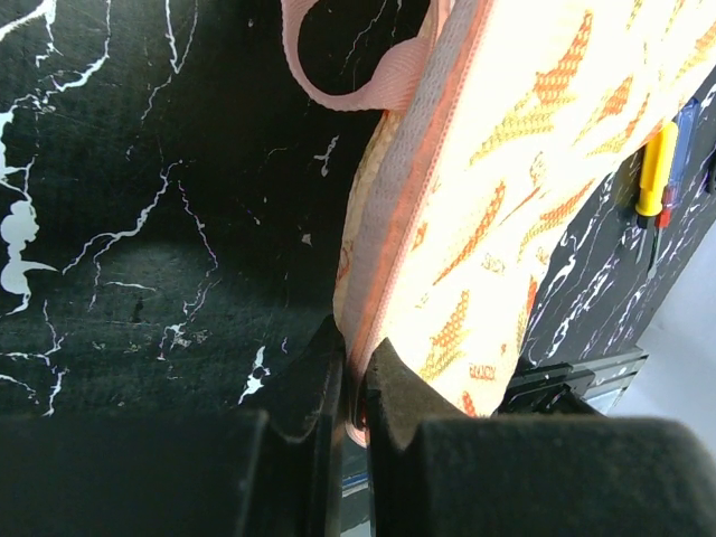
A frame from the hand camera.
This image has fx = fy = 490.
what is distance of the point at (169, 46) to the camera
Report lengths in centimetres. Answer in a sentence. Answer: From where the picture was taken, the point at (169, 46) is about 13.4 centimetres away.
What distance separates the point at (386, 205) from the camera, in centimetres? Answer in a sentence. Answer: The z-distance from the camera to the point at (386, 205) is 10.5 centimetres.
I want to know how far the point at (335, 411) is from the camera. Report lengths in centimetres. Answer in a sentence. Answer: The camera sees the point at (335, 411) at a depth of 8.4 centimetres.
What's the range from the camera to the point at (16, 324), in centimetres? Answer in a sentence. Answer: In camera coordinates, the point at (16, 324) has a depth of 14.4 centimetres.
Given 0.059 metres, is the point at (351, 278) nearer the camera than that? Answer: no
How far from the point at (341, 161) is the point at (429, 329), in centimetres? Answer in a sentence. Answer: A string stretched from the point at (429, 329) to the point at (341, 161) would measure 7.3 centimetres.
